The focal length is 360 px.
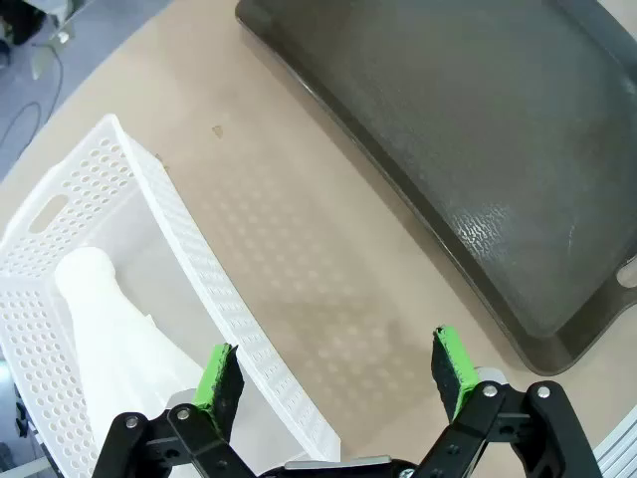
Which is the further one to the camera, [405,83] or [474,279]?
[405,83]

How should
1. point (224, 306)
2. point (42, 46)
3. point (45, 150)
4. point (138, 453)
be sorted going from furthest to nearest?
point (42, 46) → point (45, 150) → point (224, 306) → point (138, 453)

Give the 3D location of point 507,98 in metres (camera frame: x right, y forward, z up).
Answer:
(0.150, 0.242, 0.115)

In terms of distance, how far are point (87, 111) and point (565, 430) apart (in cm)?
43.9

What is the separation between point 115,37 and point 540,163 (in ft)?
6.27

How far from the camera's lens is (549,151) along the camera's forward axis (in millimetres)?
233

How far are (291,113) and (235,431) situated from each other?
25.5 cm

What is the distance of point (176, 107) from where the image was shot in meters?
0.29

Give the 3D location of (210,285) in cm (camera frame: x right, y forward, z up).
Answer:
(-6.4, 20.8, -2.5)

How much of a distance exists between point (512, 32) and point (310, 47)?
0.594 ft

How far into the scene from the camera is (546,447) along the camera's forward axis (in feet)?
0.23

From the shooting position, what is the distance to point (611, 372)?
209mm

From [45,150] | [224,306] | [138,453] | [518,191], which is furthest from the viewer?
[45,150]

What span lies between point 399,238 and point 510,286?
8.8 centimetres

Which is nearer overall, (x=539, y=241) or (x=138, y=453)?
(x=138, y=453)

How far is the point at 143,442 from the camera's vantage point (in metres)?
0.08

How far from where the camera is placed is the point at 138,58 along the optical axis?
1.010 ft

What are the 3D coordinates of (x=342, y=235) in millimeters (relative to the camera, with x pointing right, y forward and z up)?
(18, 255, 5)

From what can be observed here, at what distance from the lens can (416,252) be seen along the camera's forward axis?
245 millimetres

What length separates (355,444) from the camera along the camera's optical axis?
23.6cm

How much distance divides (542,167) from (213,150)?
261 millimetres

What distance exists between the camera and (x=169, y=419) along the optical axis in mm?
90

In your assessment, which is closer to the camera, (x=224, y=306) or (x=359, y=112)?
(x=224, y=306)
